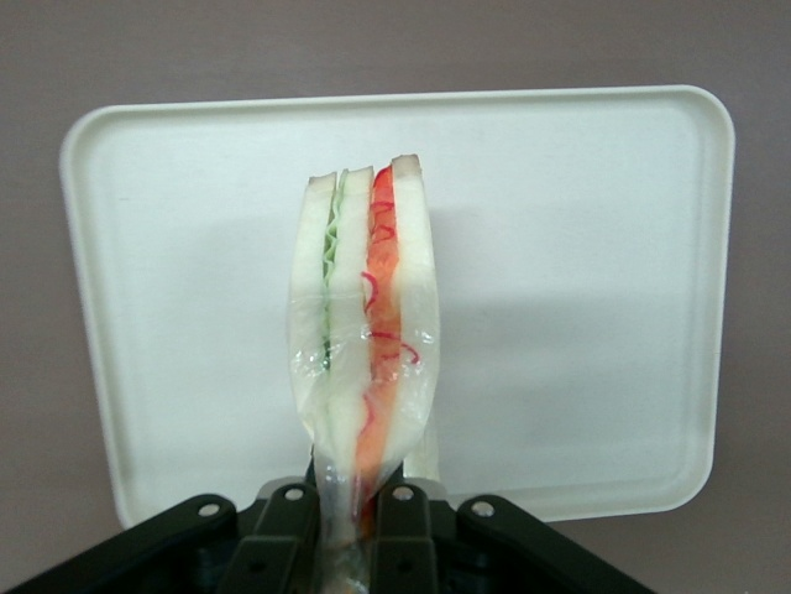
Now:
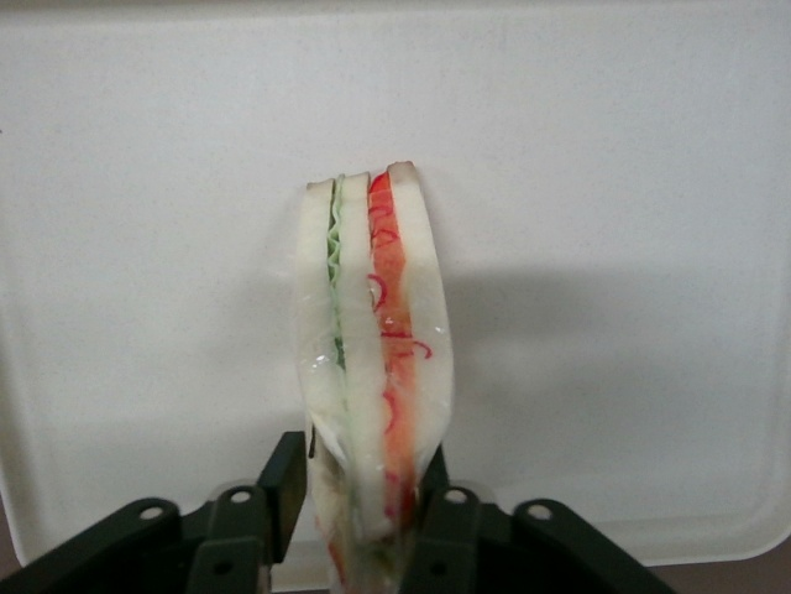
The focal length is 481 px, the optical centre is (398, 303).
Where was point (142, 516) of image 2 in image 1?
on the gripper
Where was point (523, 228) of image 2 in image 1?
[498, 266]
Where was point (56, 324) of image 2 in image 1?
[156, 338]
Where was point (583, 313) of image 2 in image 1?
[543, 327]
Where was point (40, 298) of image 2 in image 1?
[145, 319]
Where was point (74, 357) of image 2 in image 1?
[168, 362]
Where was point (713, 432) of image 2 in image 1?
[642, 414]
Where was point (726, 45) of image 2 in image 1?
[635, 140]
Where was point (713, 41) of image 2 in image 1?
[626, 137]
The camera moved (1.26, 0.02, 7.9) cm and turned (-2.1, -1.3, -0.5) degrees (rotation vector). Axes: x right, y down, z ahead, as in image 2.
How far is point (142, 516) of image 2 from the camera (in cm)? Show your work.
In image 1: it moves with the camera, so can't triangulate
Depth by eye ≈ 10.6 cm
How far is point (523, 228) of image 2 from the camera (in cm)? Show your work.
In image 1: (498, 266)
Lens distortion: small
Corrected for the turn = (498, 266) rotated by (2.1, 1.3, 0.5) degrees = (510, 249)
Shift in y = 249 − 228 = 21 px
Pixels from centre = 249 − 303 = -54 px
Depth = (focal length × move down − pixels from centre × move ahead) ÷ shift = (481 × 0.02 − (-54) × 7.9) ÷ 21 = (9.62 − (-426.6)) ÷ 21 = 436.22 ÷ 21 = 20.8 cm
